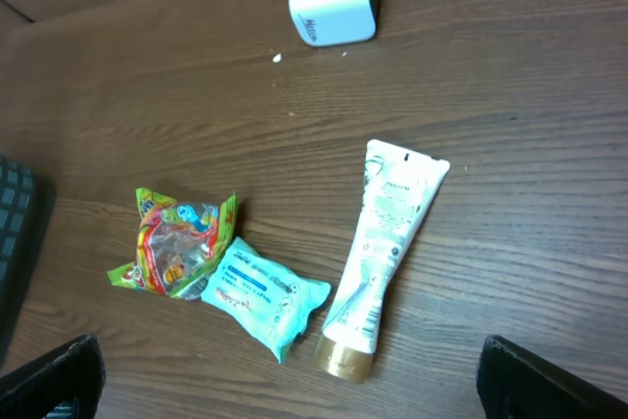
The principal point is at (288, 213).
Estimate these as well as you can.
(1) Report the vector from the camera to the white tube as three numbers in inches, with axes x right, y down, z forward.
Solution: 4.2, -1.4, 13.8
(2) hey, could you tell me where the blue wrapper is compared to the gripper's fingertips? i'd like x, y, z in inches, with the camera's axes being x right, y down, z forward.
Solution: -0.7, 1.8, 11.0
